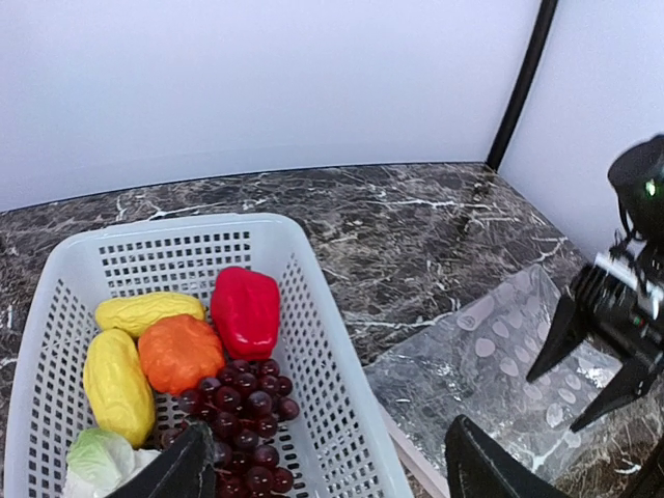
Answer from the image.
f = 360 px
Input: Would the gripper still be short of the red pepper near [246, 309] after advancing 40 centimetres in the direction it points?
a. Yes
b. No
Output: b
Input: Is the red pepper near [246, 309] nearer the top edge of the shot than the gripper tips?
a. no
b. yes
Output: b
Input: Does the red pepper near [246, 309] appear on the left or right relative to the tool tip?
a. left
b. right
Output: a
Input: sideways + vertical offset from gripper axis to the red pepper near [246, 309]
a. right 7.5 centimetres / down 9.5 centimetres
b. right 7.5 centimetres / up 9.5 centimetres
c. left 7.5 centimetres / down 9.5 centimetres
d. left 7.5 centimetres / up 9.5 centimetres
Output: c
